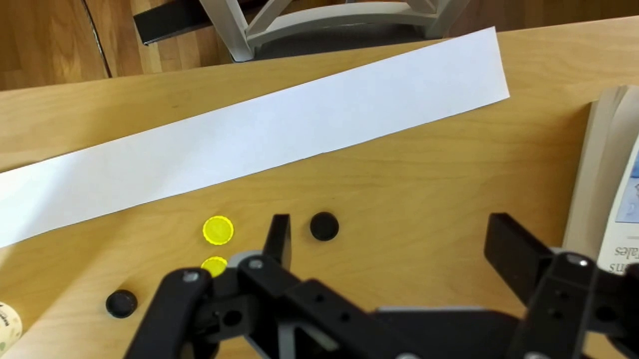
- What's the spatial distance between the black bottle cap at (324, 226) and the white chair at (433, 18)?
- about 38.9 cm
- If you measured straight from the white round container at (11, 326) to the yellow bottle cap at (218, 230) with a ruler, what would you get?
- about 24.6 cm
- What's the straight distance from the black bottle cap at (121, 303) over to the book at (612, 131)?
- about 53.2 cm
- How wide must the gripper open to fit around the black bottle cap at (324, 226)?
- about 3.1 cm
